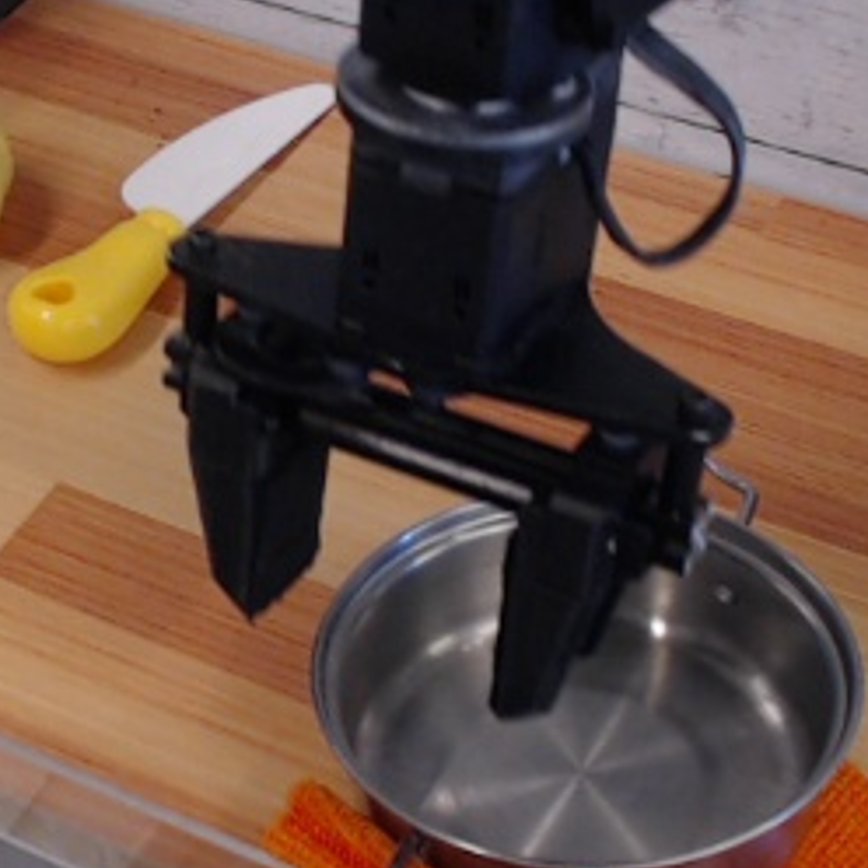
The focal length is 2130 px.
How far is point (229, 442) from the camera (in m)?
0.370
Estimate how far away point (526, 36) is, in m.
0.310
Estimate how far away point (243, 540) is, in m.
0.382
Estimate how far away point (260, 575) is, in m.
0.390
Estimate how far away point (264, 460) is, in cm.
37.4
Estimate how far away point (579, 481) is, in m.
0.344
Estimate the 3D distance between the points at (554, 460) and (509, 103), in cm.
6.8
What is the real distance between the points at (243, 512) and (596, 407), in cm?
7.3
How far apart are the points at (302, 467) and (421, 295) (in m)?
0.062
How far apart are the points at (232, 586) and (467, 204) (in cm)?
9.7
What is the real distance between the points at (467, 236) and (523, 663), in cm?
7.8
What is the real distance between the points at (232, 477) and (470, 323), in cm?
6.0
